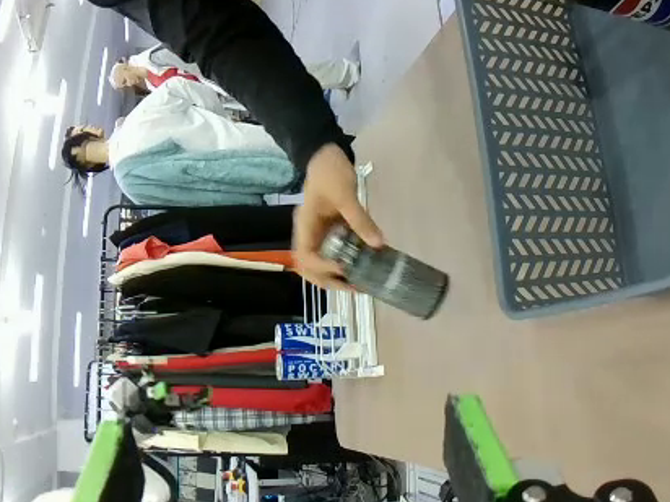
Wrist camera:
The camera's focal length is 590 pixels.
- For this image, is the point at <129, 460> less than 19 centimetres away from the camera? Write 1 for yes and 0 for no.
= 1
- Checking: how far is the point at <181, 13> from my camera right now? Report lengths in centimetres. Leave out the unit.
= 64.1
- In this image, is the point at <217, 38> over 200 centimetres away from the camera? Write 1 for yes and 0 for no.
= 0
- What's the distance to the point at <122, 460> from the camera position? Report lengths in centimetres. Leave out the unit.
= 12.0
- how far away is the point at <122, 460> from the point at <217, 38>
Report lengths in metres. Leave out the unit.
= 0.604
